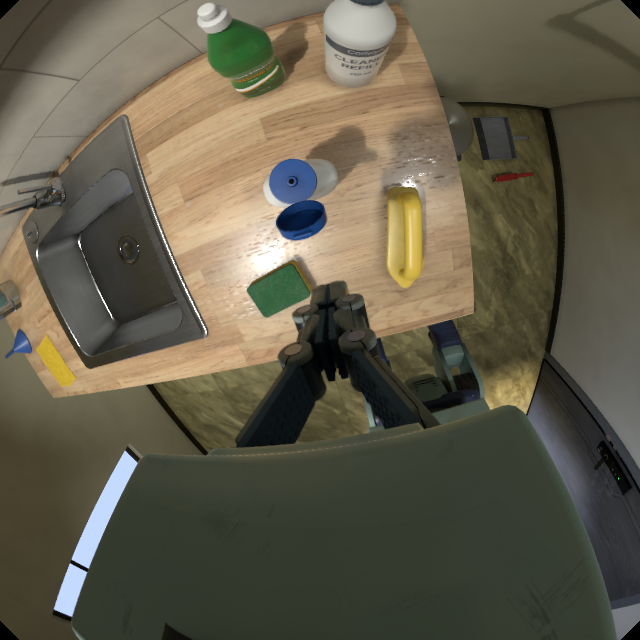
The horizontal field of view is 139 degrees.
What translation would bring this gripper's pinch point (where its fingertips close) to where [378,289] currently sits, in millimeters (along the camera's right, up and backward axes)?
(95, 47, -287)

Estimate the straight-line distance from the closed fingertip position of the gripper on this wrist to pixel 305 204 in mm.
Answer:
97

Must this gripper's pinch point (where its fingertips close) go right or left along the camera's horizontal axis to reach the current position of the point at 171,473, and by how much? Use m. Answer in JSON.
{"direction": "left", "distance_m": 0.042}

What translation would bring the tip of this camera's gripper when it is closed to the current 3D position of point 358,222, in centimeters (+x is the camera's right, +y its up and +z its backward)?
(5.4, 15.1, -23.4)

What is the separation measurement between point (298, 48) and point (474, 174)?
48.20 inches

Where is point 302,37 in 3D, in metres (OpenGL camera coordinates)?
(-0.028, 0.453, -0.249)

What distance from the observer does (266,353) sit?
1.746 feet

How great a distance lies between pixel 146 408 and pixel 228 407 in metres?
0.703

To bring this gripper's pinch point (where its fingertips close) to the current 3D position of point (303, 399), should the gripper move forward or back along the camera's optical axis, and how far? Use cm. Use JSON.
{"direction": "back", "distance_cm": 6.3}

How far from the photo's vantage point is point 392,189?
34.4 cm

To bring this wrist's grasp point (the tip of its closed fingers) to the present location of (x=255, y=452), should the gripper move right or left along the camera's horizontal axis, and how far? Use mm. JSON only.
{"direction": "left", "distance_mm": 23}

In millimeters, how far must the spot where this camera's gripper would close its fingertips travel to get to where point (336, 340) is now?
57

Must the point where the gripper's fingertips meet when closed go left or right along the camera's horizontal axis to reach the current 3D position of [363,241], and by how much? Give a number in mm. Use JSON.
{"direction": "right", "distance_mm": 63}

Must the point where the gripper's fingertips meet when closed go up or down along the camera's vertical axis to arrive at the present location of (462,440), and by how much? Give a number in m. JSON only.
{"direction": "down", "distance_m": 0.027}

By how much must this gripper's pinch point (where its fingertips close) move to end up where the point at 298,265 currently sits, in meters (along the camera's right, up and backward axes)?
(-0.044, 0.085, -0.267)

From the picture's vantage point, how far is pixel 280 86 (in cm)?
29.7

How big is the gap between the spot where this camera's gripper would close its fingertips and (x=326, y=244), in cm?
28.0

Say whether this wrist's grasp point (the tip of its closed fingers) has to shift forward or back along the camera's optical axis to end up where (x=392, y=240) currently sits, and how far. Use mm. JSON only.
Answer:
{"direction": "forward", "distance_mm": 210}

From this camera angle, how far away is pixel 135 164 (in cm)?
34.6

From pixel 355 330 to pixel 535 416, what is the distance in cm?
273.5
